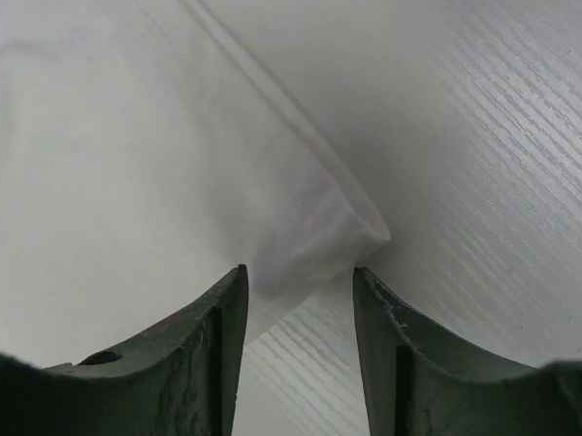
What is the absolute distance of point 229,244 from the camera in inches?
6.46

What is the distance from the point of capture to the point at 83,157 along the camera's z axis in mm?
179

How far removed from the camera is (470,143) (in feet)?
0.425

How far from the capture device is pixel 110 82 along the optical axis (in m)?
0.168

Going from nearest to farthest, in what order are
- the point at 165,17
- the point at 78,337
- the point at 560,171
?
1. the point at 560,171
2. the point at 165,17
3. the point at 78,337

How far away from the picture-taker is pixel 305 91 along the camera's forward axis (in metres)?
0.144

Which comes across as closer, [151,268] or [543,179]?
[543,179]

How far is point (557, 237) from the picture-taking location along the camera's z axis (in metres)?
0.126

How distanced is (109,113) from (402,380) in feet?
0.501

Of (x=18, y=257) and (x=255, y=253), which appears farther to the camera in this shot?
(x=18, y=257)

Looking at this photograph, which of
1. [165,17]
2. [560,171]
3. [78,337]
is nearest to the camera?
[560,171]

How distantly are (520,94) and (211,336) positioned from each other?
0.111m

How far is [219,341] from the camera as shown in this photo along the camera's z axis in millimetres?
94

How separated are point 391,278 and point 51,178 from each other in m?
0.150

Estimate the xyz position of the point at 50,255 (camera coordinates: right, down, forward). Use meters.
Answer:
(-0.109, 0.017, 0.196)

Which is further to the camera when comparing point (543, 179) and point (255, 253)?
point (255, 253)

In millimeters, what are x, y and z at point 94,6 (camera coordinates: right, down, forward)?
(-76, -82, 164)

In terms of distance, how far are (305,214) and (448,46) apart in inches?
2.84

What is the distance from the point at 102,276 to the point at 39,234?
37mm

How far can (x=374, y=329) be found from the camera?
0.326ft

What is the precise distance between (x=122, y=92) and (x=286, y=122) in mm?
69

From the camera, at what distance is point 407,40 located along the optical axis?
0.426 feet

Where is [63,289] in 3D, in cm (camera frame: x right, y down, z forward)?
(-10.4, 3.3, 19.7)
